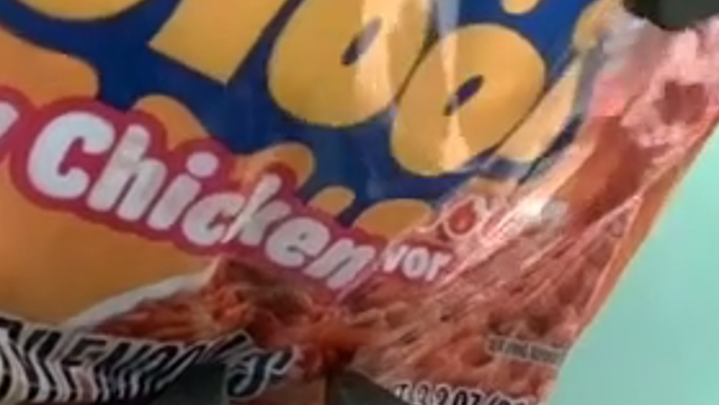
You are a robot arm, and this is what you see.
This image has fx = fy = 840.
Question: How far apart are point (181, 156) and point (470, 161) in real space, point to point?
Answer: roughly 1.2 inches

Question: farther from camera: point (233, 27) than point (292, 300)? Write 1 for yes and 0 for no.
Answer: 0

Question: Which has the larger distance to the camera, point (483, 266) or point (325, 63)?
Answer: point (483, 266)

